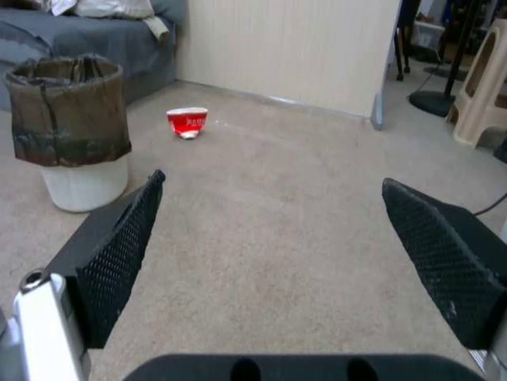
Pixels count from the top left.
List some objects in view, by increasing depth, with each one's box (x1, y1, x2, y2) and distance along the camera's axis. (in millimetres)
1. white trash bin: [41, 155, 129, 212]; 643 mm
2. red paper cup: [166, 107, 208, 139]; 1014 mm
3. beige plastic stool: [447, 19, 507, 148]; 1146 mm
4. gray sofa: [0, 0, 186, 110]; 1278 mm
5. black stand: [409, 0, 481, 117]; 1597 mm
6. white trash bin: [411, 21, 445, 53]; 3143 mm

